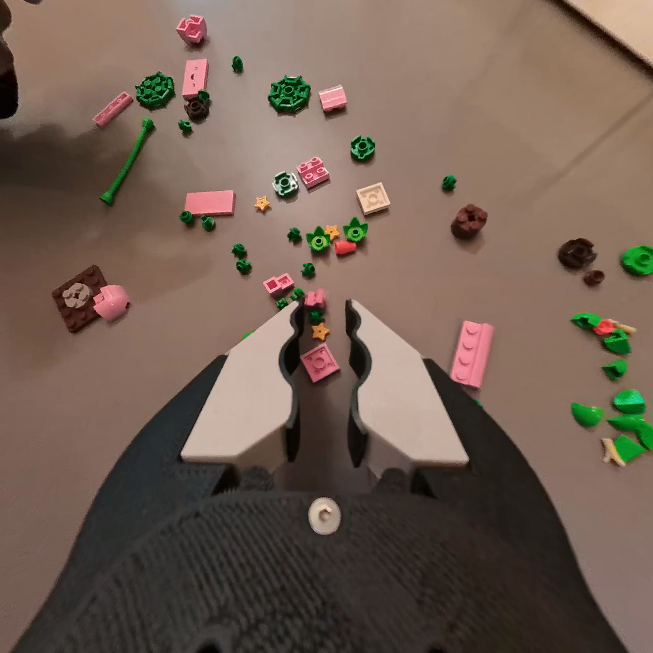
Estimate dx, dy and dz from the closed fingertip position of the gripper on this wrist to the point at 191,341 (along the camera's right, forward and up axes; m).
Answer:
(-0.081, 0.011, -0.023)

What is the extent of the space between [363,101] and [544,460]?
240mm

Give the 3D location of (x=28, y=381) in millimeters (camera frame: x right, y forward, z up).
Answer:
(-183, 169, -34)

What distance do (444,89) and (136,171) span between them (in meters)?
0.220

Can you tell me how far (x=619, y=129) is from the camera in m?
0.165

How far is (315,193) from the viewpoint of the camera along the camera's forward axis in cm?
17.7

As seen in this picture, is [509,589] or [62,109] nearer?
[509,589]

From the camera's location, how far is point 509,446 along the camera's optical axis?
6.6cm

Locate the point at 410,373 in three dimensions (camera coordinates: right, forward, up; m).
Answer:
(0.027, 0.087, -0.015)

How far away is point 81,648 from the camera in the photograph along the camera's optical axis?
0.036 m

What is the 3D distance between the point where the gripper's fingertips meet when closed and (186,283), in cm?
9.1

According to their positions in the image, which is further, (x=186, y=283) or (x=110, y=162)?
(x=110, y=162)

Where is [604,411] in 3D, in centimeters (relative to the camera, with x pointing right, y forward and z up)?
(13.6, 13.4, -4.1)

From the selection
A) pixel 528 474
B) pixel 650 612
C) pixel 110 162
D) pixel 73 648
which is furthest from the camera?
pixel 110 162

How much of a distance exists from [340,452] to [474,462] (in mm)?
91

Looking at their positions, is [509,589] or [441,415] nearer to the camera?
[509,589]

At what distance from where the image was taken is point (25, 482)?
6.11 inches

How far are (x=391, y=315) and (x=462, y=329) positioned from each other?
0.123ft

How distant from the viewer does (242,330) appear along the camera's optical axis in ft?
0.531

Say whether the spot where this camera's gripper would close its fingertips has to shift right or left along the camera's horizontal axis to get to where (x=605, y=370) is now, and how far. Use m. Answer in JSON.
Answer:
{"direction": "right", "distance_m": 0.139}

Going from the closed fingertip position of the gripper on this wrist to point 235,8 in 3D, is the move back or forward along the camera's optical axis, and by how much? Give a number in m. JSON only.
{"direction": "forward", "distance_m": 0.066}

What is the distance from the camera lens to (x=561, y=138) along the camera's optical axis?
0.168 m

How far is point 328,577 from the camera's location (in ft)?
0.140

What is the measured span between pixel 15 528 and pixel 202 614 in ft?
0.661

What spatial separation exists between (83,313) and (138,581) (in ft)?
0.597

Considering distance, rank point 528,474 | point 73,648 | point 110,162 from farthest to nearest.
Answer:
point 110,162
point 528,474
point 73,648

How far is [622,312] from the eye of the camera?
14.3 centimetres
